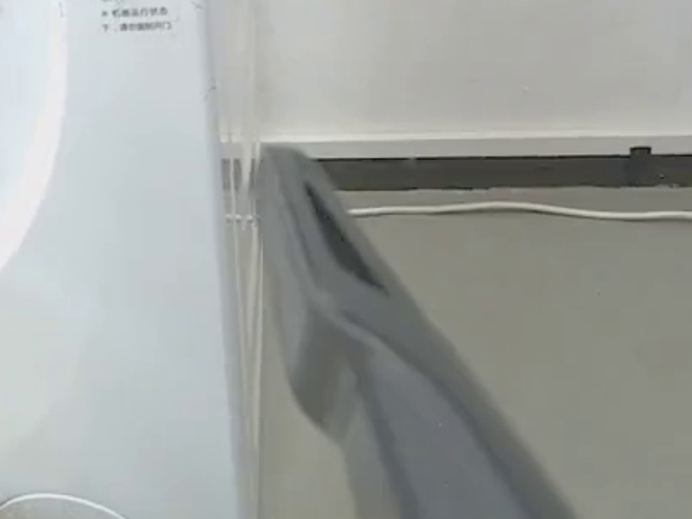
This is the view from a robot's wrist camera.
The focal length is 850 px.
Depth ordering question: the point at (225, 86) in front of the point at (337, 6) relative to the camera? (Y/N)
Y.
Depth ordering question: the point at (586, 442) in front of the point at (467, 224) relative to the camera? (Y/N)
Y.
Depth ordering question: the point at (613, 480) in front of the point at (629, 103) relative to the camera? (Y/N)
Y.
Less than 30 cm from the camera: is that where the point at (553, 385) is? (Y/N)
N.
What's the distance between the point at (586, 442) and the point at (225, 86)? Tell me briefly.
About 50.1 cm apart.
